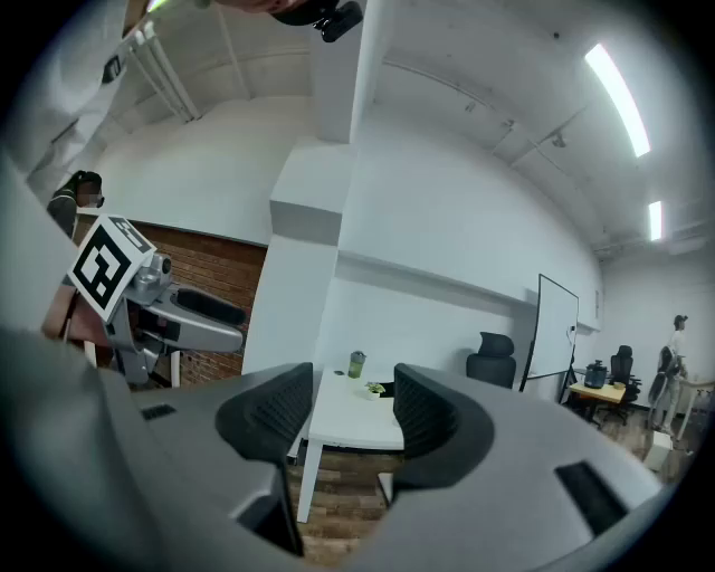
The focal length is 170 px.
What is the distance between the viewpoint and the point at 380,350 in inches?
43.30

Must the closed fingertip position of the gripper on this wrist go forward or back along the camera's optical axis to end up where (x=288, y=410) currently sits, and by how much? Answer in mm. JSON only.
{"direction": "back", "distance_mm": 38}

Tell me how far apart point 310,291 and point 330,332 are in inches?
13.31

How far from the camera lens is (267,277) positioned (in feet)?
2.91

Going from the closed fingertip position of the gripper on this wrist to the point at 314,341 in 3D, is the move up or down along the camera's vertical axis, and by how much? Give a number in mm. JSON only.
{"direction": "down", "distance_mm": 271}

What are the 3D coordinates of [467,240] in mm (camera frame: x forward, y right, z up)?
(1107, 831, 308)

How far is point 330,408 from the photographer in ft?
1.85

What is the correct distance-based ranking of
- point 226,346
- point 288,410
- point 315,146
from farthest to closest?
point 315,146, point 226,346, point 288,410

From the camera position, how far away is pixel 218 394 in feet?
0.15

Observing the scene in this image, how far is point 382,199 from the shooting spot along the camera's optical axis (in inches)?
41.32

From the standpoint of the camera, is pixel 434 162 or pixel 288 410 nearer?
pixel 288 410

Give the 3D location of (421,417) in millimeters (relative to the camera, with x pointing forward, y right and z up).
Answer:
(63, 31, -63)

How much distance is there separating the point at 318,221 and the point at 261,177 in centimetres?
65.3

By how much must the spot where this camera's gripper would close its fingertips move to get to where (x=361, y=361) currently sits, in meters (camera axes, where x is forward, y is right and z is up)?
(0.786, 0.036, -0.393)

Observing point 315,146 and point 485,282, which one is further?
point 485,282

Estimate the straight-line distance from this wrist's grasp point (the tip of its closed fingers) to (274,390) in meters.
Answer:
0.05

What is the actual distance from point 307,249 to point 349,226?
28.8 cm

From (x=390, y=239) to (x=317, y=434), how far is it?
1013 millimetres

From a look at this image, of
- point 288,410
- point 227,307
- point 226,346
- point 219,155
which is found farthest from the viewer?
point 219,155

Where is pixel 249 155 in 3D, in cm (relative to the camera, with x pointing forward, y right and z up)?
(100.0, -83.1, 98.5)

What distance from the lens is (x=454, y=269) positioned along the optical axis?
1059 mm

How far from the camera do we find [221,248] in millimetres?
1045

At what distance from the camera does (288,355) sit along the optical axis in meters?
0.85

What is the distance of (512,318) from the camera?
1277 mm

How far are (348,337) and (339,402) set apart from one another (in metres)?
0.49

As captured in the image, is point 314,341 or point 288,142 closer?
point 314,341

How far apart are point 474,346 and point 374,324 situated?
905 mm
